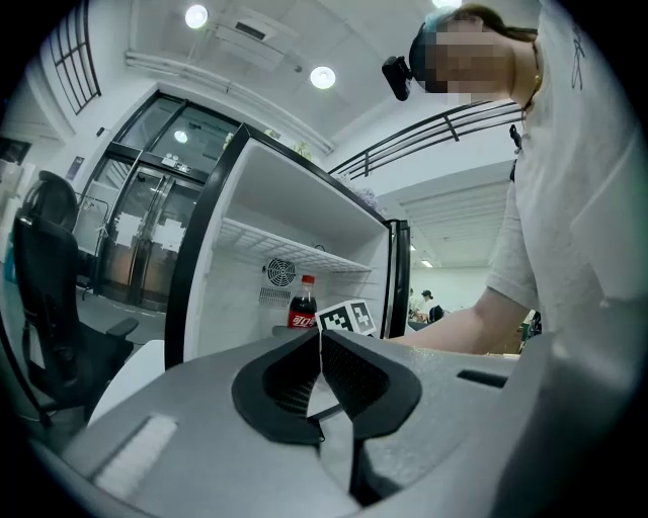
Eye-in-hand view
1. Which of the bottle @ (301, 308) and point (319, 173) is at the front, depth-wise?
point (319, 173)
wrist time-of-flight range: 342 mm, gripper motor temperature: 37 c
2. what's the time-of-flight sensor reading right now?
342 mm
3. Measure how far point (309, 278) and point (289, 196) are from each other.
0.184 m
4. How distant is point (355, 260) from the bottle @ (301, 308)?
0.214 m
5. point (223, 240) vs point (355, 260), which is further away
point (355, 260)
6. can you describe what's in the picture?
a gripper with black jaws is in front of an open mini fridge holding a bottle with a red label, with a person in a white t-shirt on the right and an office chair on the left.
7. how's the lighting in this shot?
it's bright and evenly lit, though the corners of the frame go black.
